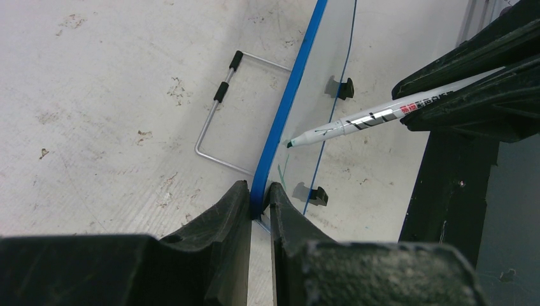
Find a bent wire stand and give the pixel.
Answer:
(220, 92)

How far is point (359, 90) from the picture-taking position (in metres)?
0.418

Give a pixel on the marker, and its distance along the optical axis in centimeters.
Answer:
[363,121], 15.1 centimeters

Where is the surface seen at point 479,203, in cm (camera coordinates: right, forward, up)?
(33.4, 43.1, -7.3)

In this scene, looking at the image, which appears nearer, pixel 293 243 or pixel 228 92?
pixel 293 243

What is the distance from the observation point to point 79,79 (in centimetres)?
30.7

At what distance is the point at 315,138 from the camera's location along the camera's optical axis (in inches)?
6.10

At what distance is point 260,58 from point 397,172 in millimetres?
256

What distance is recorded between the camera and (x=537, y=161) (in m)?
0.493

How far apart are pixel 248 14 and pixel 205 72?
0.117 meters

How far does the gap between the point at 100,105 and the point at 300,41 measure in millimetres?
280

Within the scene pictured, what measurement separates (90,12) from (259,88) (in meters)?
0.224

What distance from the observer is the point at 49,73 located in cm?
30.0

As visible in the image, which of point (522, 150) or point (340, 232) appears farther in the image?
point (522, 150)

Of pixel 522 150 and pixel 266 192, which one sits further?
pixel 522 150

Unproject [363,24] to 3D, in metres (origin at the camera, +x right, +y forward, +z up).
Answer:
(0.159, 0.456, 0.220)

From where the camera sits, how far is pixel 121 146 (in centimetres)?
30.2

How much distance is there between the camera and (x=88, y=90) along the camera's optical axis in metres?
0.307

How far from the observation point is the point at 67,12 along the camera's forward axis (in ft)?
1.054
